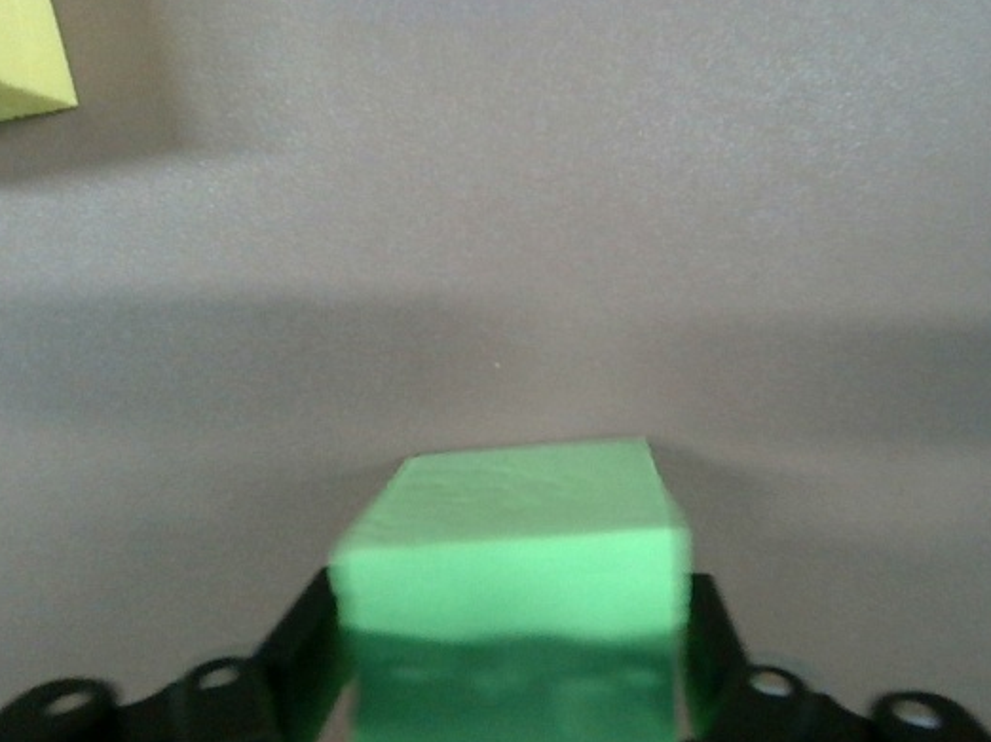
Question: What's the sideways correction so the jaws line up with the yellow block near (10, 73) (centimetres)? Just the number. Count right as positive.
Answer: -10.0

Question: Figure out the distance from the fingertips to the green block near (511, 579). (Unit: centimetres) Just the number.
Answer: 4.4

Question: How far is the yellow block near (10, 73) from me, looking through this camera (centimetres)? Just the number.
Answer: 14.5

